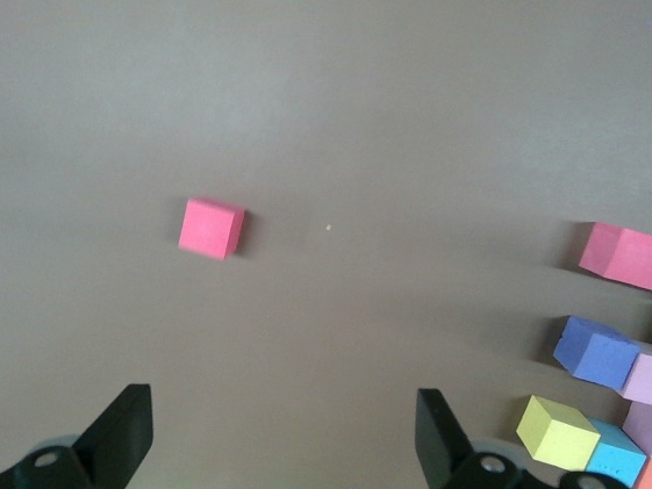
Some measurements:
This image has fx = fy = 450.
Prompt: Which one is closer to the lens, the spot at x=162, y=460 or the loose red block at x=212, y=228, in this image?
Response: loose red block at x=212, y=228

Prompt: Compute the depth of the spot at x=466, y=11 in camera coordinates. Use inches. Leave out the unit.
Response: 21.1

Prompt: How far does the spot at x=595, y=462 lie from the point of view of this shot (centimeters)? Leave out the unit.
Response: 56.6

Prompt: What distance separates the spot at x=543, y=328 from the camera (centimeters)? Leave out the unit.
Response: 60.1

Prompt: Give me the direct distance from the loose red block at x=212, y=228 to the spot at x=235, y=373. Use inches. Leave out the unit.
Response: 8.9

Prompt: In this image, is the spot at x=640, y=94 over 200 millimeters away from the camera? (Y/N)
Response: Y

